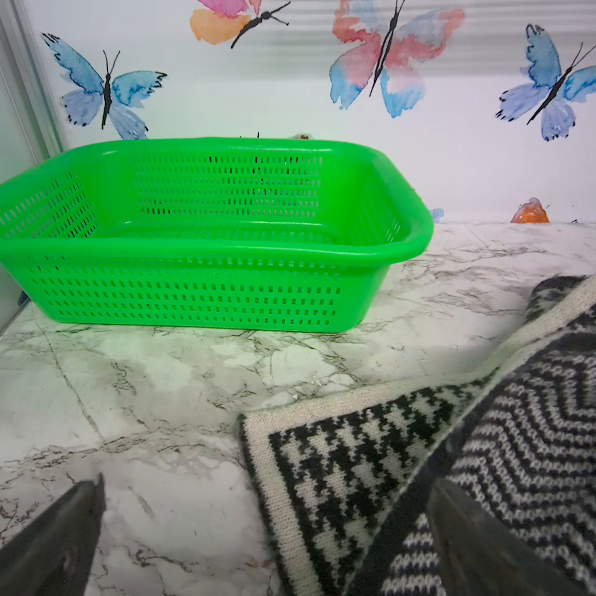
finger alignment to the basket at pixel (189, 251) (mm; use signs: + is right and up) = [-44, 18]
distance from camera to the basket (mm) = 218
